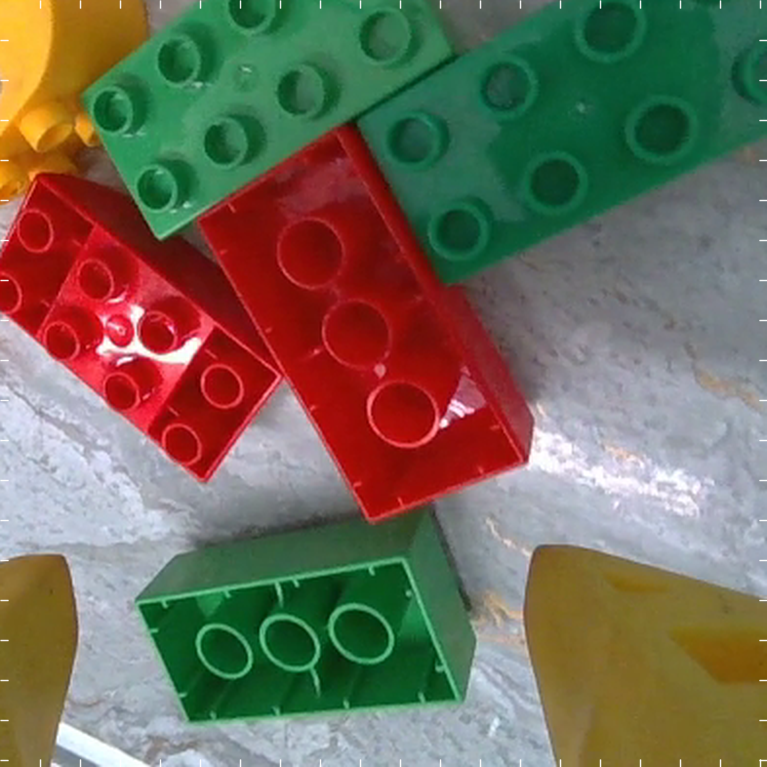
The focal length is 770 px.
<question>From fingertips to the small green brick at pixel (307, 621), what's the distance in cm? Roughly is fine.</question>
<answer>6 cm</answer>
